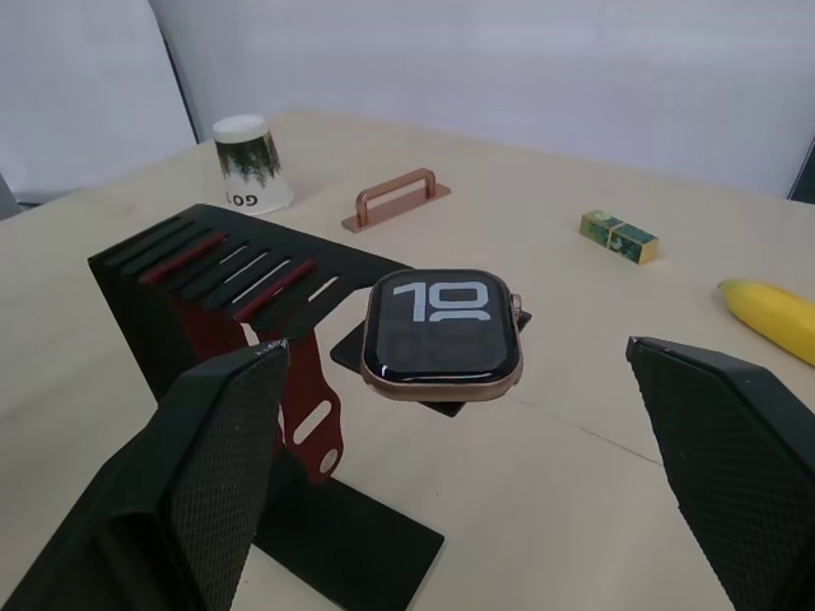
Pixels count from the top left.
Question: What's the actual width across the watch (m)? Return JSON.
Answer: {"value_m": 0.031}

